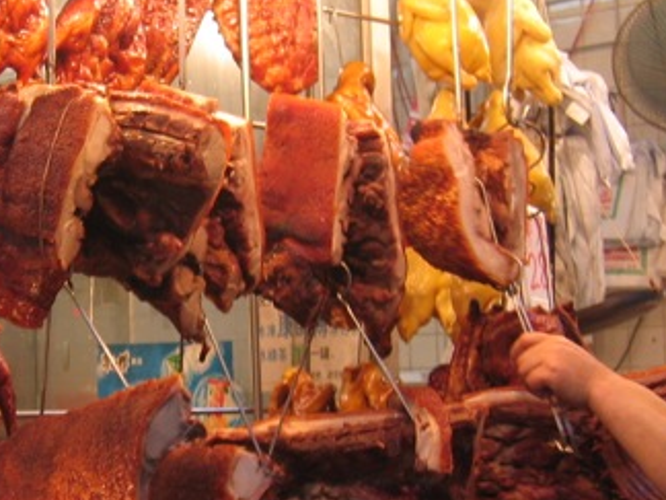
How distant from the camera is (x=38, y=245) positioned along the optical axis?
2.74 m

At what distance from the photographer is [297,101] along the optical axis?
11.1 feet

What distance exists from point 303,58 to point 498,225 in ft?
2.21

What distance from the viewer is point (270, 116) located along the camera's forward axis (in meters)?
3.41

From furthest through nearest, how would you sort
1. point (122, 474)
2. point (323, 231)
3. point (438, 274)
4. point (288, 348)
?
point (288, 348) → point (438, 274) → point (323, 231) → point (122, 474)

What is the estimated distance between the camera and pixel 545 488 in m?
3.70

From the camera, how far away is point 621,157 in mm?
7225

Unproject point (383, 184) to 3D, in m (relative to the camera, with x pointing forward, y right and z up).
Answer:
(3.47, 0.12, 0.15)

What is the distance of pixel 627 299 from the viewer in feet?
28.0

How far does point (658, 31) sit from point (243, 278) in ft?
18.3

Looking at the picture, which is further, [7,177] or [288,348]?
[288,348]

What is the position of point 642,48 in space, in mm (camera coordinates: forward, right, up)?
(8291, 1689, 1103)

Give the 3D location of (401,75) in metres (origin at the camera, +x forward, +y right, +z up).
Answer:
(8.24, 0.38, 0.97)

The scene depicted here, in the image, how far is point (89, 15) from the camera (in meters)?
3.39

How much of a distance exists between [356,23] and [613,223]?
10.4 feet

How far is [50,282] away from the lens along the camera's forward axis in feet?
9.07

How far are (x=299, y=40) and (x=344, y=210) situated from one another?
0.73 metres

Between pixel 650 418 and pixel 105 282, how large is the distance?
2.07 metres

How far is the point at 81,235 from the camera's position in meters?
2.75

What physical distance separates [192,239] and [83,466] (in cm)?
51

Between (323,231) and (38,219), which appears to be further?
(323,231)

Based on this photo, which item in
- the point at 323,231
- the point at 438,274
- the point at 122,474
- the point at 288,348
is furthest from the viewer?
the point at 288,348
